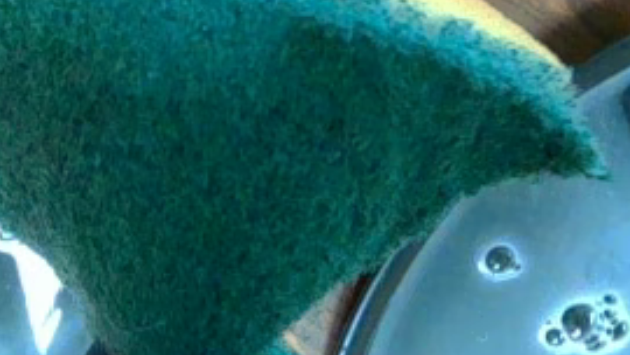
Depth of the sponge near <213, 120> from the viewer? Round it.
0.06 m

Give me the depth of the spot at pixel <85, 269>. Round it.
0.07 m

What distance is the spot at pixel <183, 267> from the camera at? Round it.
0.07 m

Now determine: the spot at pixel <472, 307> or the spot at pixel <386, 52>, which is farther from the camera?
the spot at pixel <472, 307>

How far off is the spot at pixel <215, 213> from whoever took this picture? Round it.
0.07 m

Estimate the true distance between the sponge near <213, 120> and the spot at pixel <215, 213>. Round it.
0.01 m

